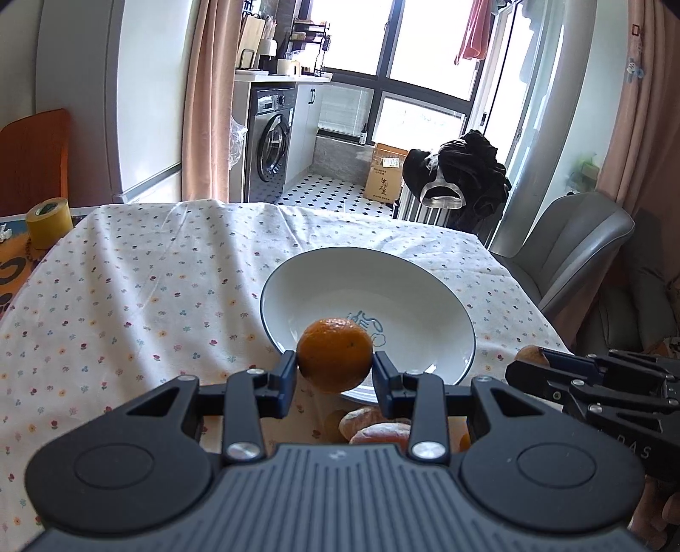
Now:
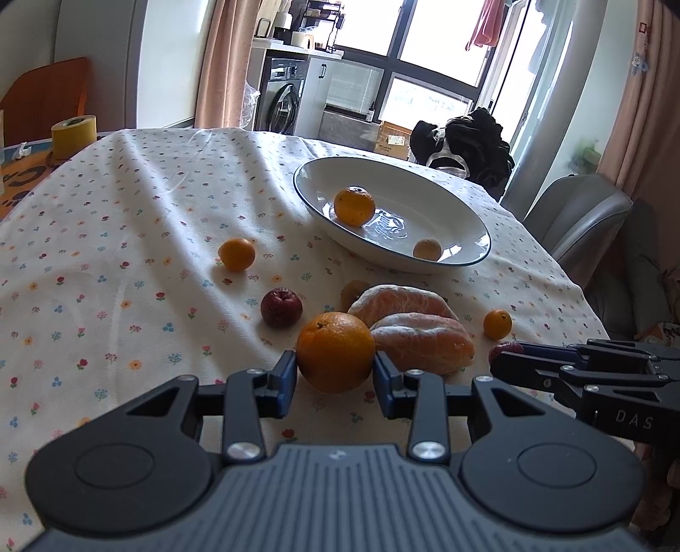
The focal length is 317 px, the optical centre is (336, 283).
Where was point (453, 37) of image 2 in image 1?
[441, 51]
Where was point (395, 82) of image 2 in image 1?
[387, 101]
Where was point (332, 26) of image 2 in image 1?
[319, 48]
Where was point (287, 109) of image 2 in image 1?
[278, 140]
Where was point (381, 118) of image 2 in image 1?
[375, 139]
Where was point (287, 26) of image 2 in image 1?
[272, 53]
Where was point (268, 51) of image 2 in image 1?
[253, 84]
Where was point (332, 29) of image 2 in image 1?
[319, 51]
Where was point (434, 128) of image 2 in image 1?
[427, 155]
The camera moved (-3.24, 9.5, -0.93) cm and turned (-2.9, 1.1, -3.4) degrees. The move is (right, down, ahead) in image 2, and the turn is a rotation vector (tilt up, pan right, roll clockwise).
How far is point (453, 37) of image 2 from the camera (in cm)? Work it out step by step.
Match in image 1: (441, 51)
Lens distortion: too large to triangulate
Depth ~ 190.8 cm
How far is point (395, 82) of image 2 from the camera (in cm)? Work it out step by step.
Match in image 1: (387, 101)
Lens distortion: too large to triangulate
Depth ~ 237.0 cm
